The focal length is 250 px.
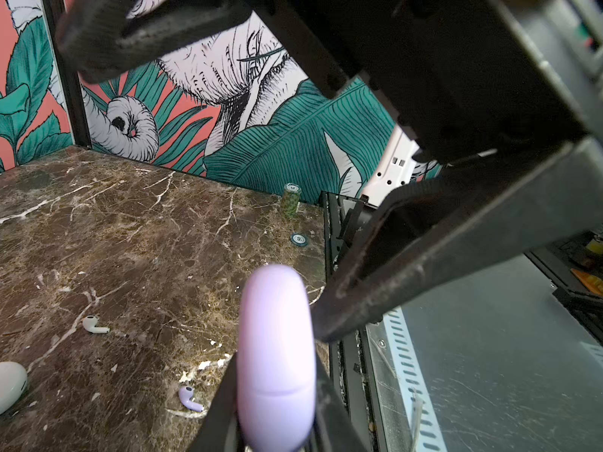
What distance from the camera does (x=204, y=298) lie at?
0.38 metres

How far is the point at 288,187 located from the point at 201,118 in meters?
0.32

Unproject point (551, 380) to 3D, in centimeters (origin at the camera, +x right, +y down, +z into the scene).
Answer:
(37.2, 21.7, 43.5)

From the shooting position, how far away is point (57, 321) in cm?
29.2

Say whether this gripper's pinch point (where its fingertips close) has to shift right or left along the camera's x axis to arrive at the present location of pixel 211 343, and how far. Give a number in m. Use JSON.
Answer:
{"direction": "left", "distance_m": 0.108}

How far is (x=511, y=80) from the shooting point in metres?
0.07

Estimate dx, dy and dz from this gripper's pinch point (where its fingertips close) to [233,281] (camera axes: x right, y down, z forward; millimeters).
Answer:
(-105, 38, 322)

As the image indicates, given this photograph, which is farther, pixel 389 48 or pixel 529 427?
pixel 529 427

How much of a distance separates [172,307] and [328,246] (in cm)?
32.2

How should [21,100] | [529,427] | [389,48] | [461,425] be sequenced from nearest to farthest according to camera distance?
[389,48] < [461,425] < [529,427] < [21,100]

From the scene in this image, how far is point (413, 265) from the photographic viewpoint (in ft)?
0.23

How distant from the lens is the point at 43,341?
271 millimetres

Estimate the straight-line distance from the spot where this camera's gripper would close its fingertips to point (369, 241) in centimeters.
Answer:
5.7

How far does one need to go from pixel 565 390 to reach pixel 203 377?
521mm

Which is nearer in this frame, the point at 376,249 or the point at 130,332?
the point at 376,249

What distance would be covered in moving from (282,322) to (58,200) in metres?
0.61

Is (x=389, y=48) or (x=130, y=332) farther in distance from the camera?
(x=130, y=332)

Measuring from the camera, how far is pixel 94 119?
0.67 metres

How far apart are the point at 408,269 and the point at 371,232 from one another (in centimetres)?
3.5

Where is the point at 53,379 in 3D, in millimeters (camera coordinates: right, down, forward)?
(-268, 155, 250)

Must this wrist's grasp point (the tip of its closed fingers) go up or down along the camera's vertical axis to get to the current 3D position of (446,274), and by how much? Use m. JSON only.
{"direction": "up", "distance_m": 0.037}

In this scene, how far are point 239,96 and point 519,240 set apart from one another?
0.68m

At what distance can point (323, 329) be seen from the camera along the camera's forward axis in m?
0.07

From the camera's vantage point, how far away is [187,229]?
483 mm

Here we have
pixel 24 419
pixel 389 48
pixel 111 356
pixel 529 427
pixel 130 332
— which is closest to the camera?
pixel 389 48

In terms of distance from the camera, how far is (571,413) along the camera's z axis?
400mm

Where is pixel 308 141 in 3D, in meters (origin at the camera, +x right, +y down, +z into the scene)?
(0.016, -0.214, 0.683)
